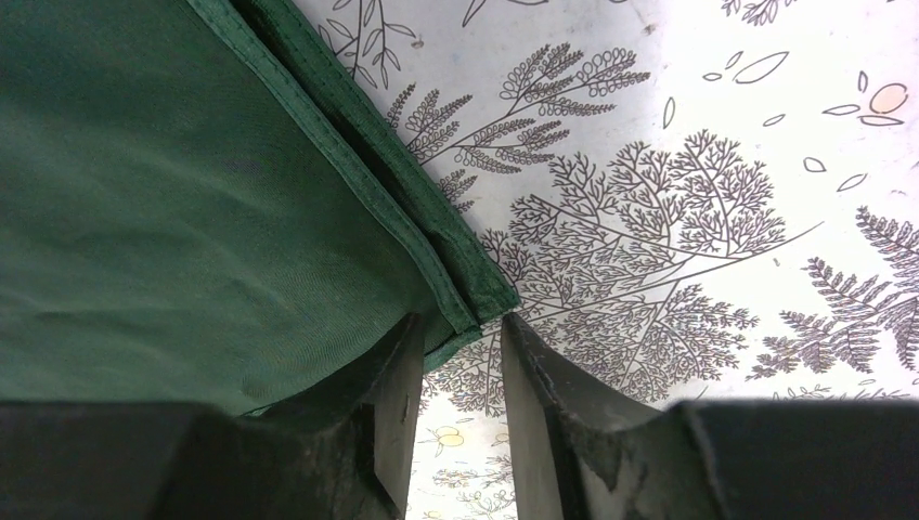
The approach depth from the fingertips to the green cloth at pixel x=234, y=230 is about 1.7 cm.
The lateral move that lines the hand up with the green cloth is 6.8 cm to the left.
